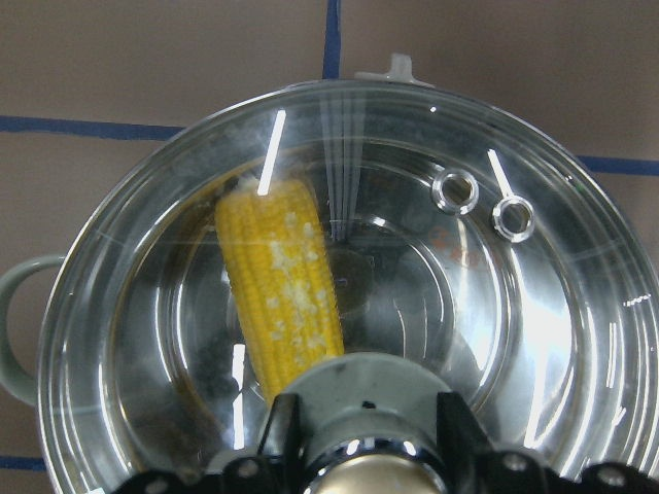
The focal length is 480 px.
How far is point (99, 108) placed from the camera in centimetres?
30.6

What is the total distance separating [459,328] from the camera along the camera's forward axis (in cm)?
27.3

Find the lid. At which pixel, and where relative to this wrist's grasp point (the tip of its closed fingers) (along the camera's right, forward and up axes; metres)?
[515, 309], offset (0.082, 0.084, 0.026)

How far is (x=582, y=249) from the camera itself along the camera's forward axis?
0.658 ft

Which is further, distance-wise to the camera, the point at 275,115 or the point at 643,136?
the point at 643,136

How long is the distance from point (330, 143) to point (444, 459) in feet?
0.414

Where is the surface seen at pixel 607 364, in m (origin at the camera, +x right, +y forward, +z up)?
(0.118, 0.205, -0.051)

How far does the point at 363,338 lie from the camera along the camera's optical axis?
28.6cm

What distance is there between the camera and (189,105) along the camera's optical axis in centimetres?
30.6

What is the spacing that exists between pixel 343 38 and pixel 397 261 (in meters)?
0.145

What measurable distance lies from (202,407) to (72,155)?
0.607 feet

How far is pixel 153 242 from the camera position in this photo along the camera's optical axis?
0.198 meters

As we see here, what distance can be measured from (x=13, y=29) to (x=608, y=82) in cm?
37.9

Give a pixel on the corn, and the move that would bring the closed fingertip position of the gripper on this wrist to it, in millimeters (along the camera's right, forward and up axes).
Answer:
(283, 288), offset (-35, 69, 38)

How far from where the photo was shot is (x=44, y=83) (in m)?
0.302

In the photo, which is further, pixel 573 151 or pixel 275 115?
pixel 573 151

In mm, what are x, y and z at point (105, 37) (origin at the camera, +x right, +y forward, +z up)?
(-141, 298, 131)

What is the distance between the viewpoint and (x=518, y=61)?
1.004 feet

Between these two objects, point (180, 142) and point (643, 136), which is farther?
point (643, 136)
